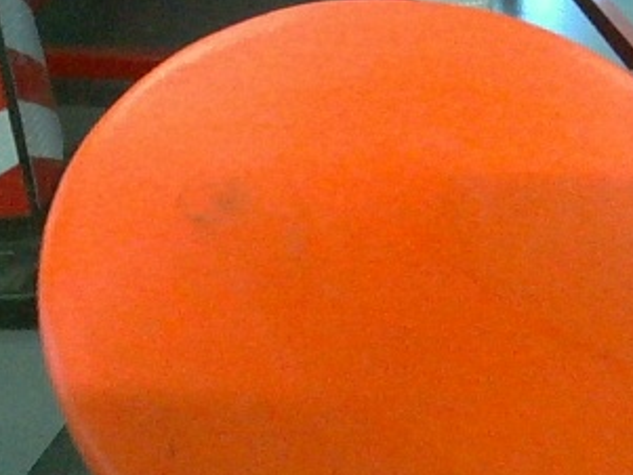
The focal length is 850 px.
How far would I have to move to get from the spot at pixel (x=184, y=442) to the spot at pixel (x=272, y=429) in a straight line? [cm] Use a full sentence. The spot at pixel (x=272, y=429) lies at a distance from the spot at pixel (x=184, y=442) of about 0.8 centimetres.
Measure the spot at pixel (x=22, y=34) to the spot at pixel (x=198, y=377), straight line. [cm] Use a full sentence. The spot at pixel (x=198, y=377) lies at a distance from the spot at pixel (x=22, y=34) of about 95.1 centimetres.
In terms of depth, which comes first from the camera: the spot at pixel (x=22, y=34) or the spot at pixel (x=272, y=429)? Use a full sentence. Of the spot at pixel (x=272, y=429) and the spot at pixel (x=22, y=34), the one nearer the lens is the spot at pixel (x=272, y=429).
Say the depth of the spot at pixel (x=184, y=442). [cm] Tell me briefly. The spot at pixel (x=184, y=442) sits 7.3 centimetres from the camera.
